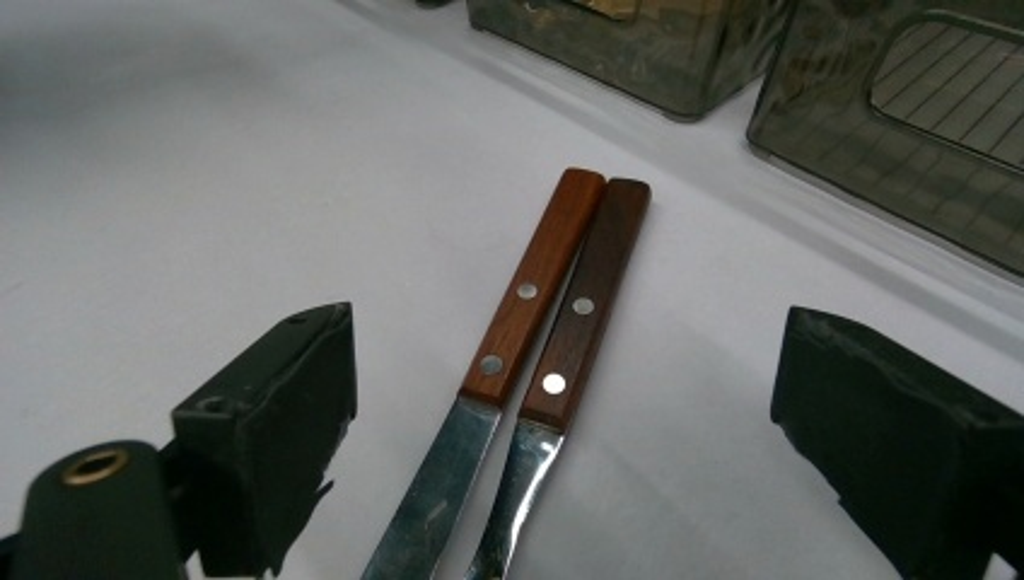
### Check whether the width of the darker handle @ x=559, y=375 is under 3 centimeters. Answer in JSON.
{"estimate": true}

